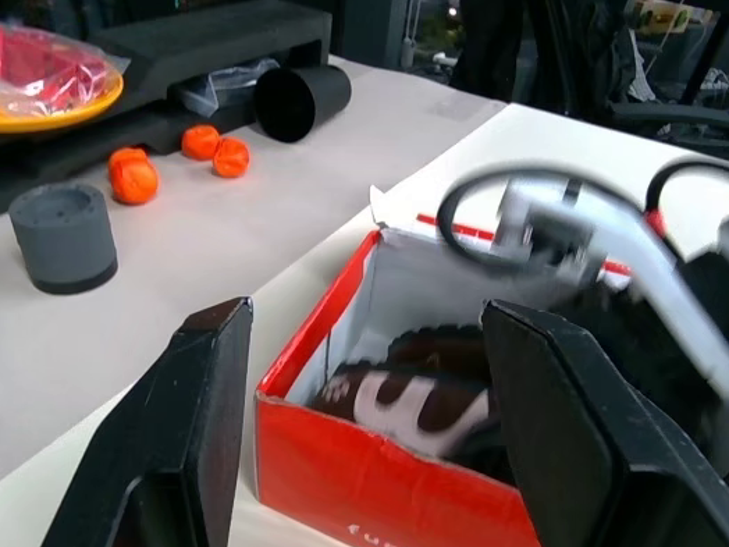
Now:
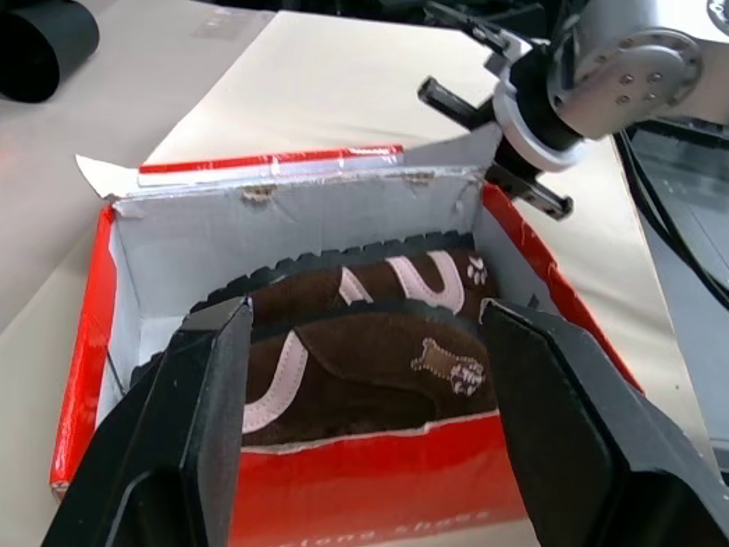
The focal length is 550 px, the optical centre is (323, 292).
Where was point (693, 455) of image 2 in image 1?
on the gripper
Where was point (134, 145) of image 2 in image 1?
[357, 193]
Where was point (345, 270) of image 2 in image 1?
hidden
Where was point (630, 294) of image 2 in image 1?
out of view
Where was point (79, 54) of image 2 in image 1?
[331, 111]
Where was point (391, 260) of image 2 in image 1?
hidden
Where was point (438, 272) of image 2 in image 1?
hidden
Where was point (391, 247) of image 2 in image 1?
hidden
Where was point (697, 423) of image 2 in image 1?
out of view
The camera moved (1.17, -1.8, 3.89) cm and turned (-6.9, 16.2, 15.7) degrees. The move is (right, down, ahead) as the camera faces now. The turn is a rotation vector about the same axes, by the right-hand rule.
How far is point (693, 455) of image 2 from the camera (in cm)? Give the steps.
Same point in image 1: it moves with the camera, so can't triangulate
Depth by eye ≈ 6.3 cm
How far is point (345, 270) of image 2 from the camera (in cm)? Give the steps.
Same point in image 1: hidden, so can't triangulate
Depth by eye ≈ 26.1 cm
